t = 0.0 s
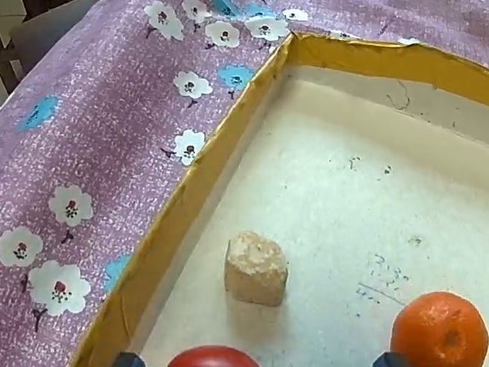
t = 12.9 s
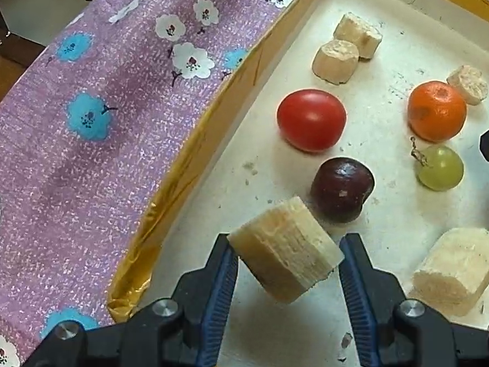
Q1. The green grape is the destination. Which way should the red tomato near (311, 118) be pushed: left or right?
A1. right

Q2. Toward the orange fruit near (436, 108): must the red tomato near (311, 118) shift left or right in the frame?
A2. right

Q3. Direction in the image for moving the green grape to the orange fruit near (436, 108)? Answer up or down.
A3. up

